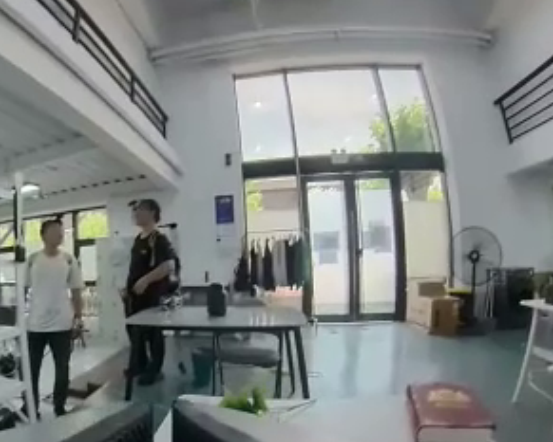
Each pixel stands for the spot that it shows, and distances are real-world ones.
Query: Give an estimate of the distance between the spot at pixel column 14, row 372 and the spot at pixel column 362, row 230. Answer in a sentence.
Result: As the crow flies, the spot at pixel column 14, row 372 to the spot at pixel column 362, row 230 is 552.4 cm.
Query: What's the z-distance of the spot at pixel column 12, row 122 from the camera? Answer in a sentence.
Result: The z-distance from the camera to the spot at pixel column 12, row 122 is 191.4 cm.
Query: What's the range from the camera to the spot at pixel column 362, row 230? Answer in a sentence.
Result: The camera is separated from the spot at pixel column 362, row 230 by 495.8 cm.
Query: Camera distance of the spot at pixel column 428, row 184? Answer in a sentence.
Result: The estimated depth of the spot at pixel column 428, row 184 from the camera is 511.0 cm.
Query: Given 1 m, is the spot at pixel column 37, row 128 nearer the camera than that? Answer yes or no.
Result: no
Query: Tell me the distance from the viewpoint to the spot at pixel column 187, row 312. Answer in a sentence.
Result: The camera sees the spot at pixel column 187, row 312 at a depth of 195.4 cm.
